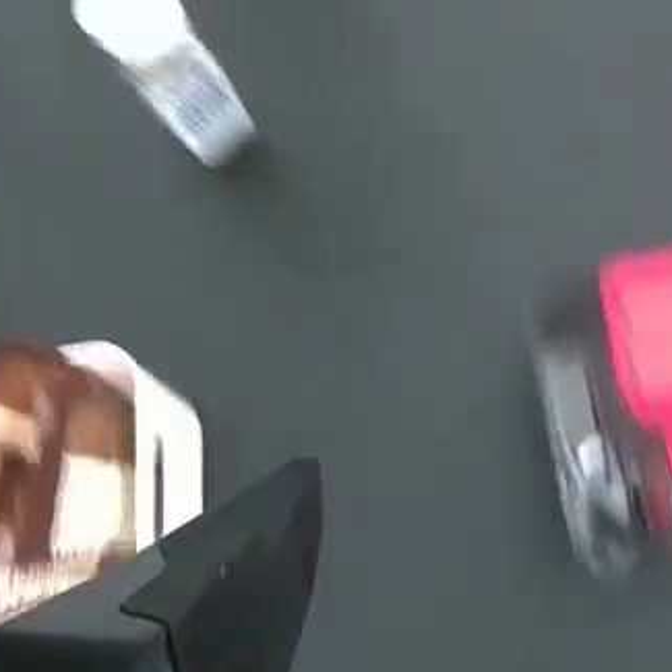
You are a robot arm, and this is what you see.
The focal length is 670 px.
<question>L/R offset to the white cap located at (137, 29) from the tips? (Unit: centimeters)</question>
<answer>16.7 cm to the left.</answer>
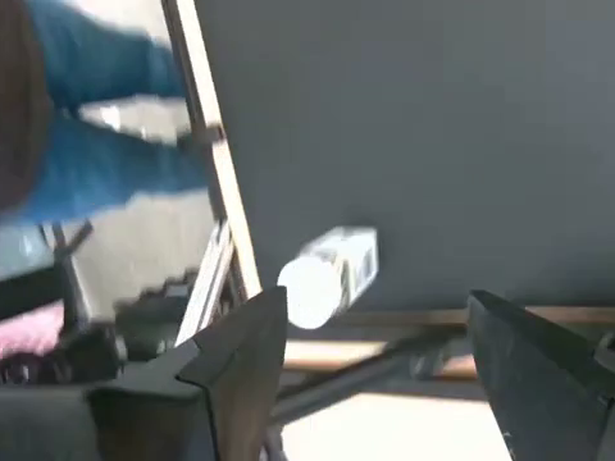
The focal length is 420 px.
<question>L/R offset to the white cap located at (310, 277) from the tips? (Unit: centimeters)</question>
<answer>3.3 cm to the left.</answer>
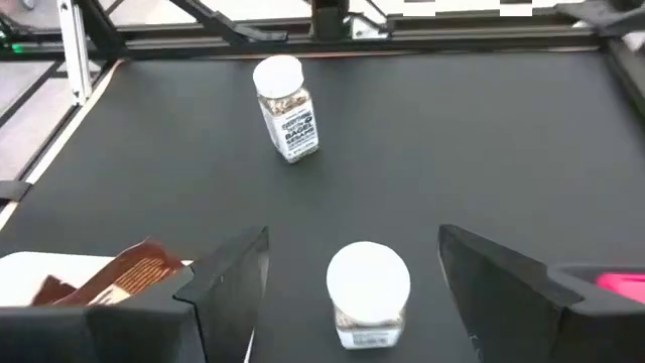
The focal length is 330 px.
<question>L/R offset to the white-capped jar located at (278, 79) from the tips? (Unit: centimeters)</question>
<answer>5.2 cm to the left.</answer>
